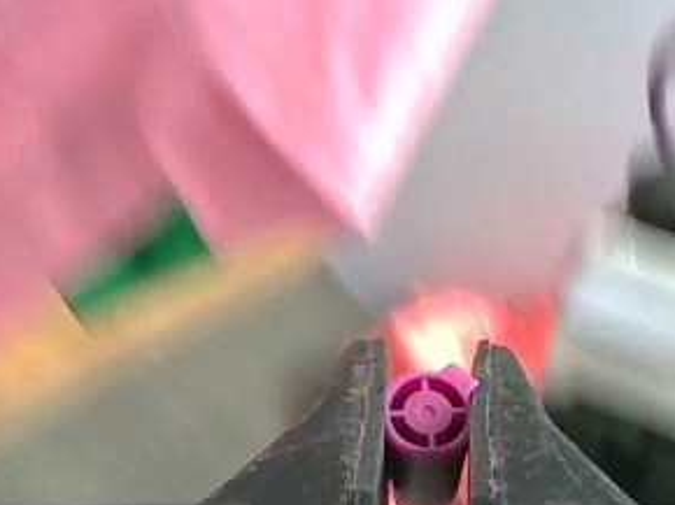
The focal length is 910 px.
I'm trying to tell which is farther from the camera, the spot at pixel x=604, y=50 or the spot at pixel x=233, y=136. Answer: The spot at pixel x=604, y=50
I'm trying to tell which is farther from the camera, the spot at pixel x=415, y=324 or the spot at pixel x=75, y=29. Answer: The spot at pixel x=415, y=324
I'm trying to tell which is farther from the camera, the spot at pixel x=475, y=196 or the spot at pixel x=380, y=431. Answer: The spot at pixel x=475, y=196
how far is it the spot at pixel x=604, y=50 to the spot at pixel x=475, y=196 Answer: Approx. 0.161 m
